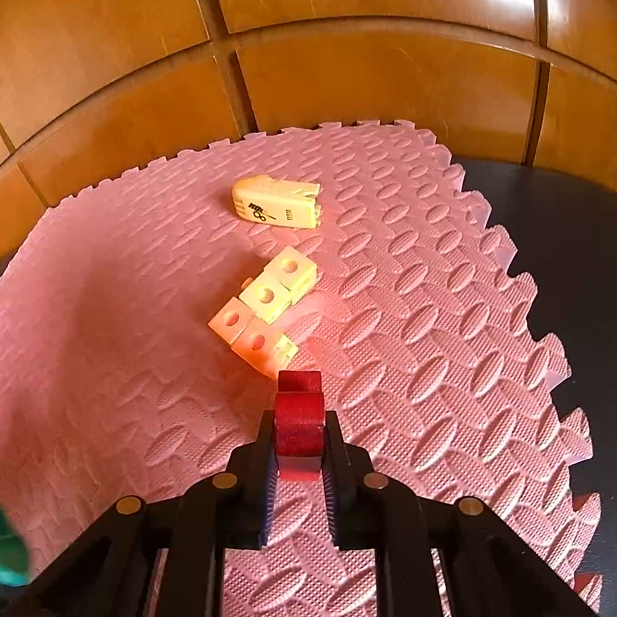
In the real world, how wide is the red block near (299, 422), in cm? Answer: approx. 1.6 centimeters
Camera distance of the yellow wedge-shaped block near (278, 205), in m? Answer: approx. 0.192 meters
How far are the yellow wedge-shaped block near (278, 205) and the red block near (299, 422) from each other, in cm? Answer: approx. 14.8 centimeters
